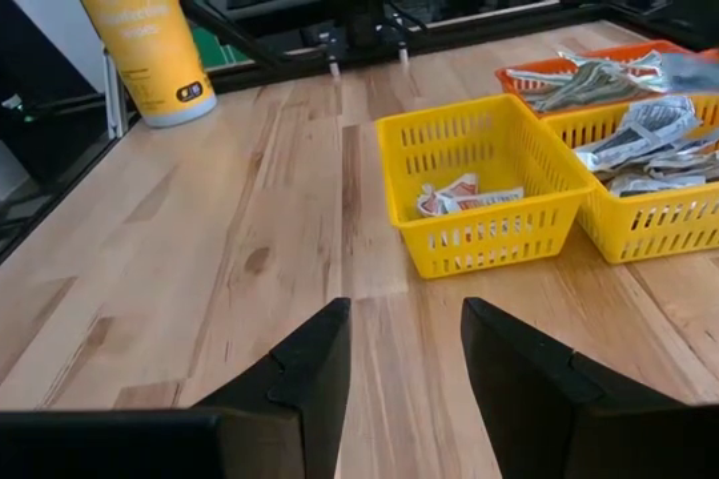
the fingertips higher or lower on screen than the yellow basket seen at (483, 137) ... Lower
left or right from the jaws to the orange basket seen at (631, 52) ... Right
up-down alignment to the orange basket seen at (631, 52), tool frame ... Up: 79 millimetres
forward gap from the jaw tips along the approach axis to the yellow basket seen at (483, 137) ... 274 millimetres
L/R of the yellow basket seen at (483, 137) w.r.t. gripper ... Right
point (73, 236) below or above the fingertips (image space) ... Above
